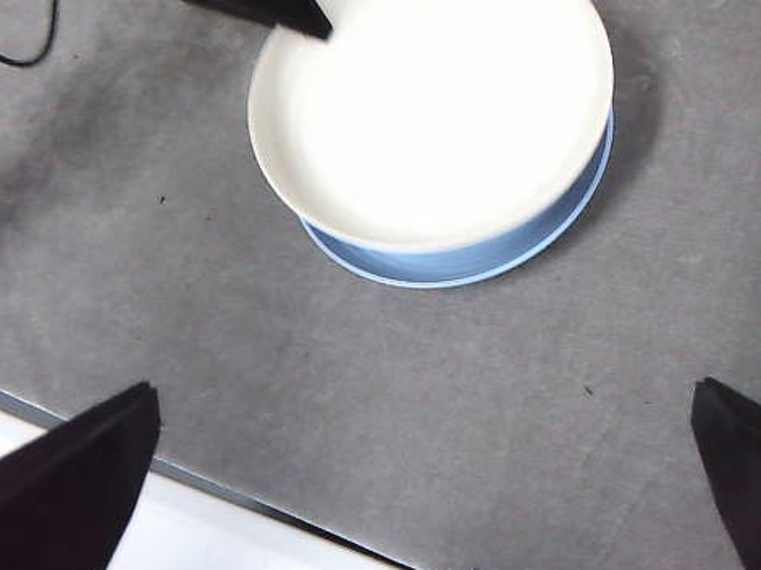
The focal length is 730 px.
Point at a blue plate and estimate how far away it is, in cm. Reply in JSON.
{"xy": [464, 265], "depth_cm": 39.9}
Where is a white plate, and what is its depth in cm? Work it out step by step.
Location: (428, 128)
Edges: (249, 94), (611, 94)
Span in pixels = 611 - 249 = 362 px
Actual span ~ 20.2 cm
Depth = focal length * actual span / span in pixels = 730 * 20.2 / 362 = 40.7 cm
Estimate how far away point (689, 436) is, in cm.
35.0
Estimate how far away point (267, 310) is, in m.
0.442
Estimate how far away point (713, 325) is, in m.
0.369
